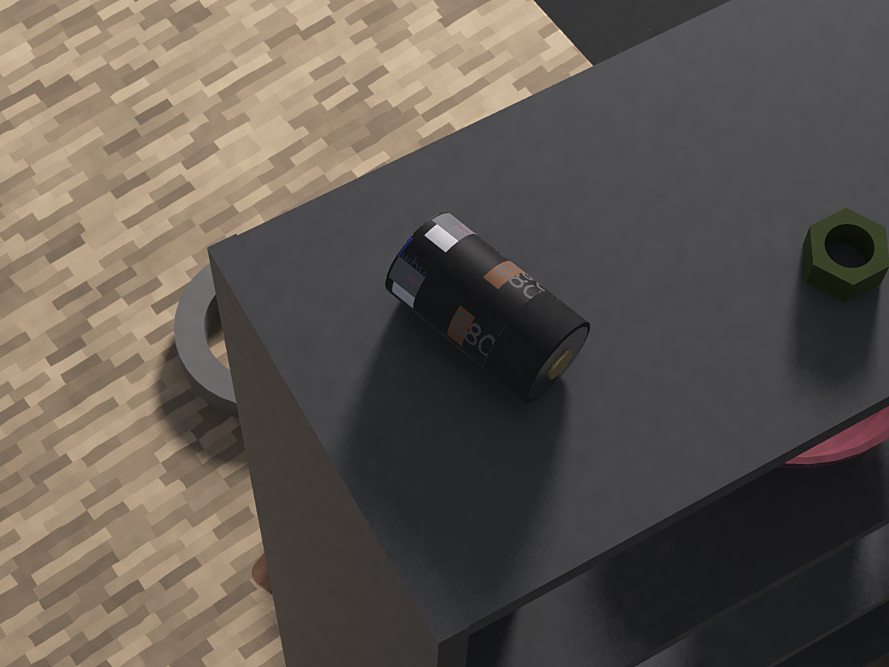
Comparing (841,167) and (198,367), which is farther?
(198,367)

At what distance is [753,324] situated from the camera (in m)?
0.649

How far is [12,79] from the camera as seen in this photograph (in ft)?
4.360

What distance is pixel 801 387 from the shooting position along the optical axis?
2.097 feet

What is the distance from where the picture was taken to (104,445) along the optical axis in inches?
47.68

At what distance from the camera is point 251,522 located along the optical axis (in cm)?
119.1

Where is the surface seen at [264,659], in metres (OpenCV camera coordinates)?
(-0.107, 0.195, 1.153)

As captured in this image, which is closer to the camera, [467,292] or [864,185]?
[467,292]

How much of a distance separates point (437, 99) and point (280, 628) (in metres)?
0.442

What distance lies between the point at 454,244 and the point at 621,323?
0.219ft

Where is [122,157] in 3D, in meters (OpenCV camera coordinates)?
(-0.218, -0.119, 1.303)

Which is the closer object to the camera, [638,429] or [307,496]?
[638,429]

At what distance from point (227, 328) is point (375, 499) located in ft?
0.374

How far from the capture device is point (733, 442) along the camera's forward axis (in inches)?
24.80

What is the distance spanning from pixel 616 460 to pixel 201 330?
0.632m

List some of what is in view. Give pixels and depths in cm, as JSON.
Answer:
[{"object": "battery", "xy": [487, 306], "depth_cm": 61.4}]

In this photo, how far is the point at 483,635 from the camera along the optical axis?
78.3 centimetres

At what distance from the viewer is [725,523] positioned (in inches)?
31.75
